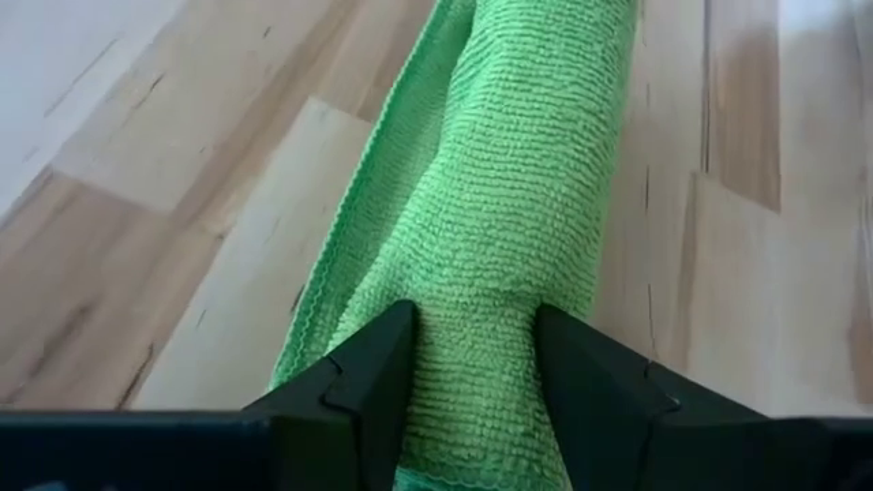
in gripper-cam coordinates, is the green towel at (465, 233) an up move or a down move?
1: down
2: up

2: up

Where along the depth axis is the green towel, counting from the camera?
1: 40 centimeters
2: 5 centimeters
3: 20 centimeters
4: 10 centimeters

4: 10 centimeters

